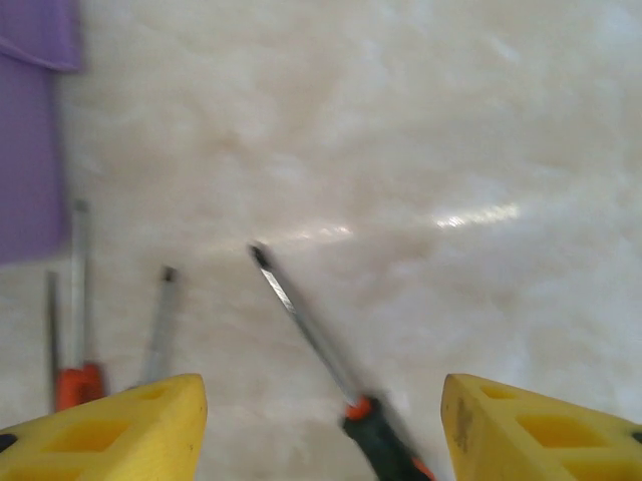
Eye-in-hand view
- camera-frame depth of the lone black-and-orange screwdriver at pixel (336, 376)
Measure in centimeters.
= 21.8
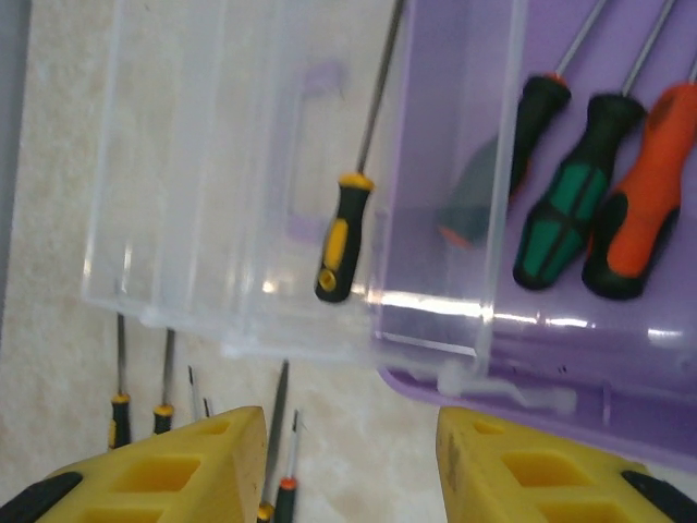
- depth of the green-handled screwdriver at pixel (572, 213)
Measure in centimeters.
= 20.1
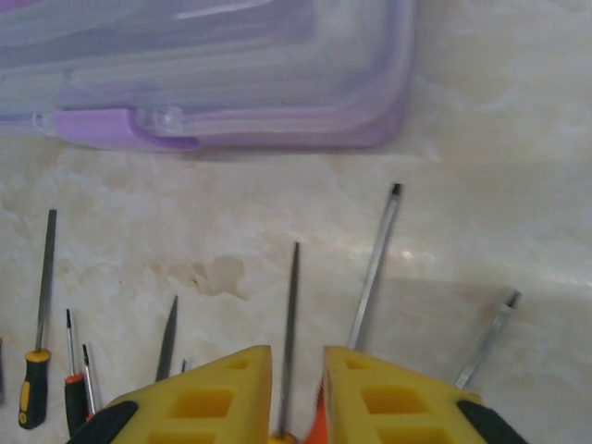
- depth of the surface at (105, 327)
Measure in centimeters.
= 27.0
